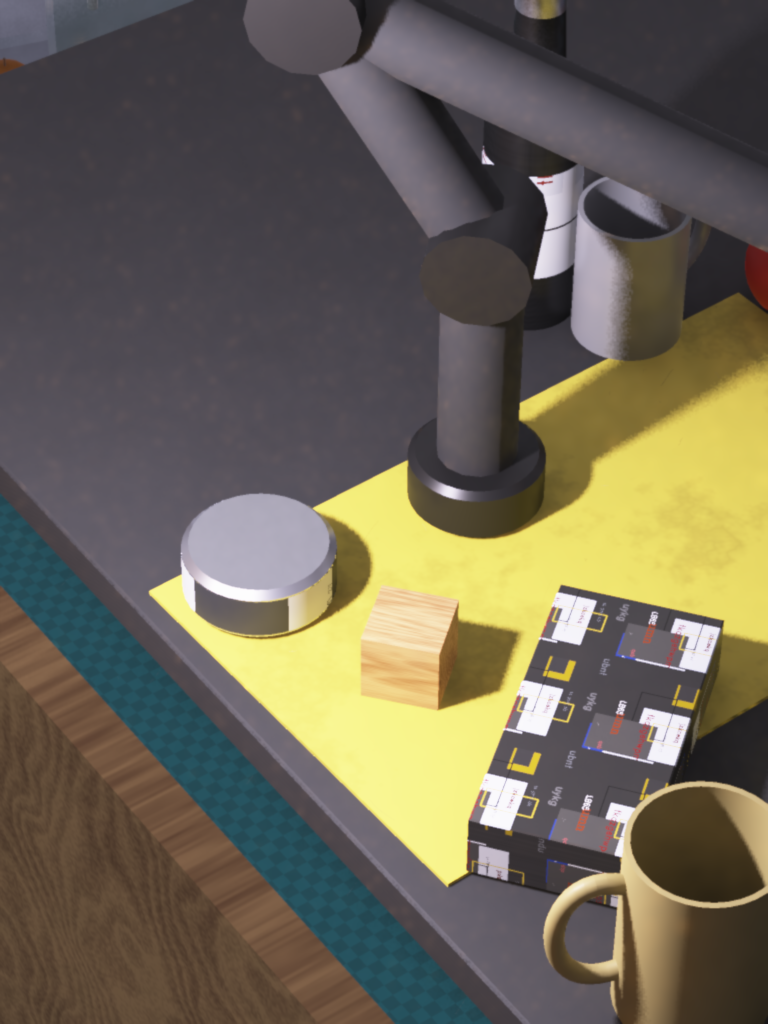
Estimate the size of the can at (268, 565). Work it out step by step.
Actual size ≈ 8.3 cm
Edges: (182, 565), (336, 565)
Apparent size = 336 - 182 = 154 px
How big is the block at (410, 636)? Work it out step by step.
Actual size ≈ 6.0 cm
Edges: (397, 702), (420, 592)
Apparent size = sqrt((420 - 397)^2 + (702 - 592)^2) = 112 px
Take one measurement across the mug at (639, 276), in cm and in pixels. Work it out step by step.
Actual size ≈ 6.7 cm
Edges: (575, 258), (684, 289)
Apparent size = sqrt((684 - 575)^2 + (289 - 258)^2) = 113 px
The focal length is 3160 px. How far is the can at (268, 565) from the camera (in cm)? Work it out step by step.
Distance from the camera = focal length * actual size / apparent size = 3160 * 8.3 / 154 = 170.3 cm
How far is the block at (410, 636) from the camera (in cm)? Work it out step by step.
Distance from the camera = focal length * actual size / apparent size = 3160 * 6.0 / 112 = 169.3 cm
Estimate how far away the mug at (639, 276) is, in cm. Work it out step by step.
Distance from the camera = focal length * actual size / apparent size = 3160 * 6.7 / 113 = 187.4 cm
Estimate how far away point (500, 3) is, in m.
2.173
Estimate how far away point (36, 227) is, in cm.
198.4
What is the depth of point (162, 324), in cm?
191.4
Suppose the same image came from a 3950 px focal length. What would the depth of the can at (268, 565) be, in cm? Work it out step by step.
Distance from the camera = focal length * actual size / apparent size = 3950 * 8.3 / 154 = 212.9 cm
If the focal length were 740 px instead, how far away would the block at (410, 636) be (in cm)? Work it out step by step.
Distance from the camera = focal length * actual size / apparent size = 740 * 6.0 / 112 = 39.6 cm
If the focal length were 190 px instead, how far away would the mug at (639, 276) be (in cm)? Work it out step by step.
Distance from the camera = focal length * actual size / apparent size = 190 * 6.7 / 113 = 11.3 cm
